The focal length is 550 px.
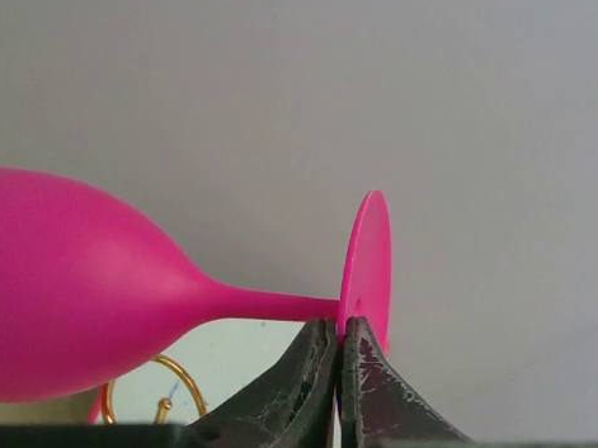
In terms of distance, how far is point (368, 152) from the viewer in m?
0.47

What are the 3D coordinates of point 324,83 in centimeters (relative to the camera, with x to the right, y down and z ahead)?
(2.0, -10.6, 41.5)

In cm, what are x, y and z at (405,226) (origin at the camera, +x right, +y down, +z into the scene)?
(11.2, 0.3, 56.3)

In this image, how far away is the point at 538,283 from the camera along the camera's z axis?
0.71 meters

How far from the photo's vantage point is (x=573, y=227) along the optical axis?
2.032 ft

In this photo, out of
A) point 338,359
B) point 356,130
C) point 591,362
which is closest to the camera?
point 338,359

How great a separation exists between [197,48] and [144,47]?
34mm

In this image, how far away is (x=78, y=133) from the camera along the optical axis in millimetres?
422

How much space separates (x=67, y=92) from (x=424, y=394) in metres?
0.77

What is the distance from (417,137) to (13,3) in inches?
11.84

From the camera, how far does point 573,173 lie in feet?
1.76

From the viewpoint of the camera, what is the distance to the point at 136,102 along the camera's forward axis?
409mm

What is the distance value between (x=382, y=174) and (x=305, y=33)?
16.0cm

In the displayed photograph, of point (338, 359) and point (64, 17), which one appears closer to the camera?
point (338, 359)

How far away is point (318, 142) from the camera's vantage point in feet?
1.50

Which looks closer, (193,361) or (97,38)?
(97,38)

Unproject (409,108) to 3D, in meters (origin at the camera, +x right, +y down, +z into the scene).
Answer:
(0.091, -0.095, 0.444)

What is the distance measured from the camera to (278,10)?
14.54 inches

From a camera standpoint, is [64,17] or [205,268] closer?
[64,17]

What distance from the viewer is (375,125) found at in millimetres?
451

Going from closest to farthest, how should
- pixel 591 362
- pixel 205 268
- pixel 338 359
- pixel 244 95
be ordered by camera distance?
pixel 338 359 < pixel 244 95 < pixel 205 268 < pixel 591 362

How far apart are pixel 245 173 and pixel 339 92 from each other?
108 millimetres
